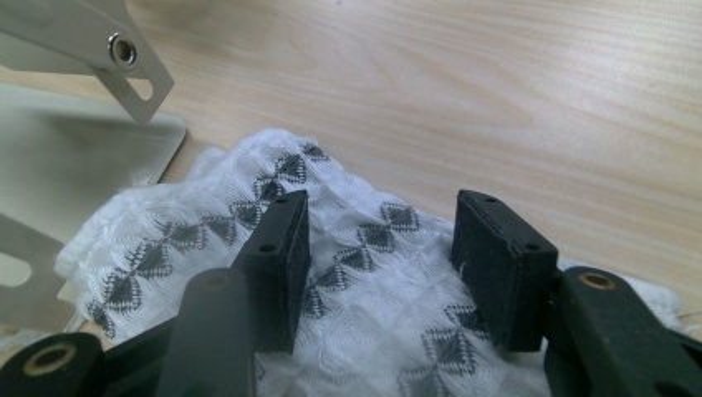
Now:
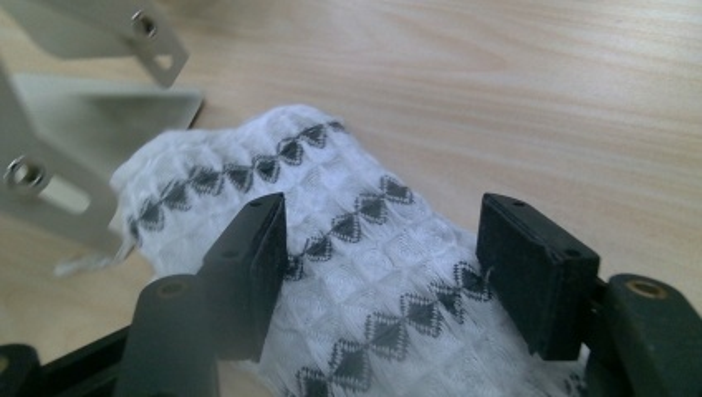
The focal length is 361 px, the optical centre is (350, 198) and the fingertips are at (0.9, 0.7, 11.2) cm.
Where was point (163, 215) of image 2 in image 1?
[138, 288]
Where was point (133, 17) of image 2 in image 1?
[109, 39]
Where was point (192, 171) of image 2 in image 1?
[168, 227]
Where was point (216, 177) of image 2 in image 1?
[195, 230]
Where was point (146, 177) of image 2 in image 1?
[105, 249]
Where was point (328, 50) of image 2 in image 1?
[335, 84]
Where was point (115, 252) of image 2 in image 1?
[64, 330]
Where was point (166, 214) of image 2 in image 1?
[142, 285]
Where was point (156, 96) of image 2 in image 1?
[131, 122]
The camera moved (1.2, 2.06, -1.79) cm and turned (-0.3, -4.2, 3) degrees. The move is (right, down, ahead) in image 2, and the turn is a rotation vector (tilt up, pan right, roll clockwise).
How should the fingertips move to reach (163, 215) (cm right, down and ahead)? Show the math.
Match in image 1: (138, 288)
Lens distortion: small
With the camera's turn undone = (138, 288) rotated by (0.3, 4.2, -3) degrees = (177, 292)
Parallax in y = 292 − 215 = 77 px
Pixels from centre = 292 − 198 = 94 px
Depth = (focal length × move down − pixels from centre × move ahead) / parallax = (361 × 2.06 − 94 × (-1.79)) / 77 = (743.66 − (-168.26)) / 77 = 911.92 / 77 = 11.8 cm
Right of the camera = (x − centre x) × depth / focal length = (163 − 350) × 11.8 / 361 = -6.1 cm
Down from the camera = (y − centre y) × depth / focal length = (215 − 198) × 11.8 / 361 = 0.6 cm
Offset = (right, down, depth) − fingertips = (-6.1, 0.6, 11.8) − (0.9, 0.7, 11.2) = (-7.0, -0.1, 0.6) cm
Between the fingers? no
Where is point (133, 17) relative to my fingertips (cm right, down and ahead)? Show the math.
Match in image 1: (109, 39)
Lens distortion: small
With the camera's turn undone = (109, 39) rotated by (0.3, 4.2, -3) degrees = (138, 56)
Parallax in y = 56 − 17 = 39 px
Pixels from centre = 56 − 198 = -142 px
Depth = (focal length × move down − pixels from centre × move ahead) / parallax = (361 × 2.06 − (-142) × (-1.79)) / 39 = (743.66 − 254.18) / 39 = 489.48 / 39 = 12.6 cm
Right of the camera ≈ -7.7 cm
Down from the camera ≈ -6.4 cm
Offset = (right, down, depth) − fingertips = (-7.7, -6.4, 12.6) − (0.9, 0.7, 11.2) = (-8.6, -7.1, 1.4) cm
Between the fingers? no
